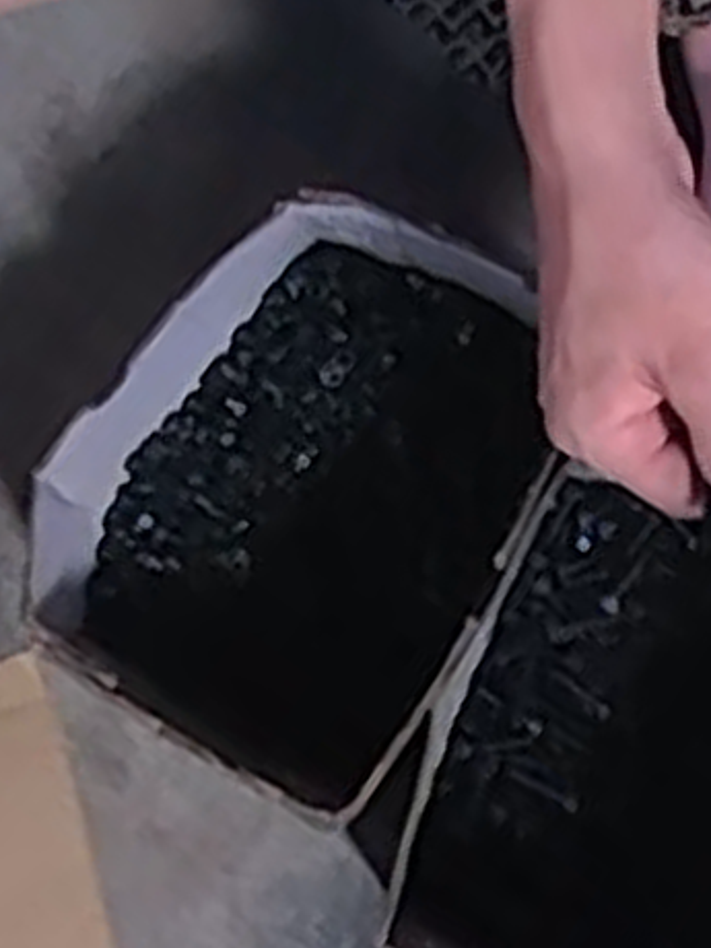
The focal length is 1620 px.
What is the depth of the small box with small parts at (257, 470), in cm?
63.9
